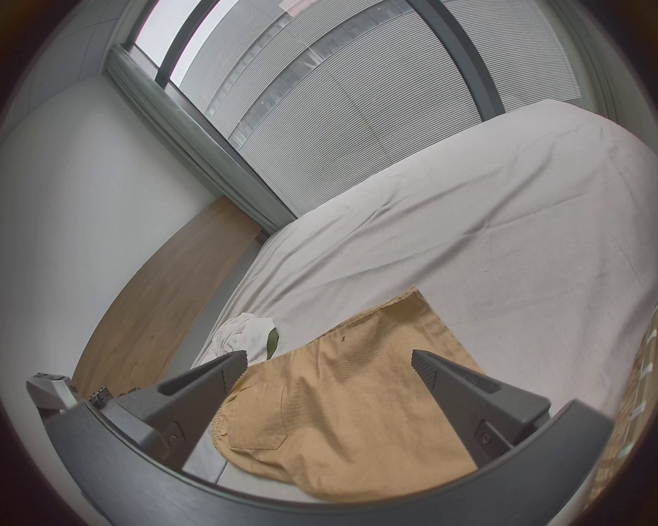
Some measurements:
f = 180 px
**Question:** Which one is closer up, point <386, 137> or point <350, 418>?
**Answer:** Point <350, 418>

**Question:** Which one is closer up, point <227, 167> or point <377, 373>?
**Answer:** Point <377, 373>

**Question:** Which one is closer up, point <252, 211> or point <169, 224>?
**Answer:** Point <169, 224>

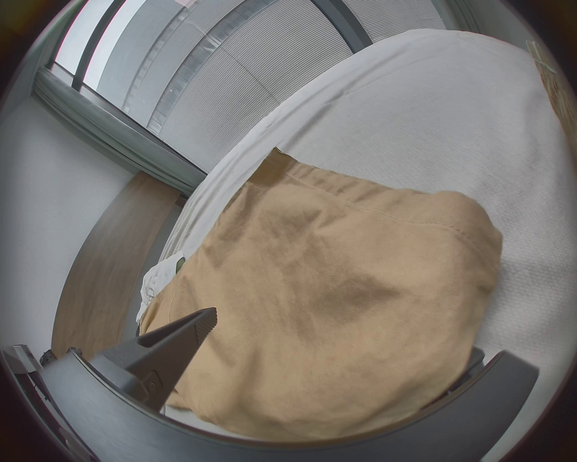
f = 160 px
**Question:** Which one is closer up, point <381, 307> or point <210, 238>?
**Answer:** Point <381, 307>

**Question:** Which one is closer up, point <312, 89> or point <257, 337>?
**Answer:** Point <257, 337>

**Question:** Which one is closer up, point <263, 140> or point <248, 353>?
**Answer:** Point <248, 353>

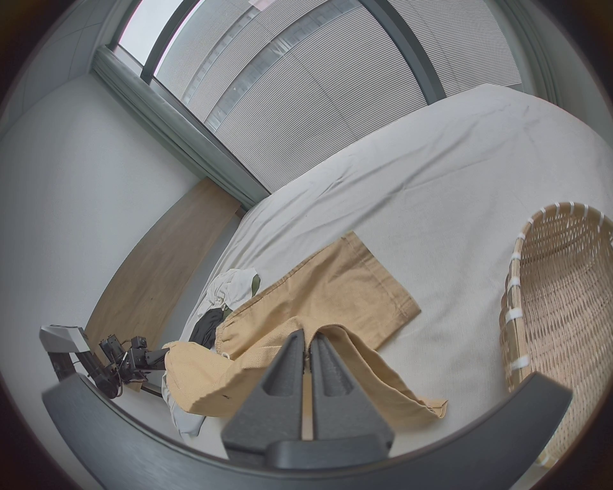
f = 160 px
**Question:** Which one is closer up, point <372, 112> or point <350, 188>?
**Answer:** Point <350, 188>

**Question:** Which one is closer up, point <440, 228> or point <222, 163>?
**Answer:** Point <440, 228>

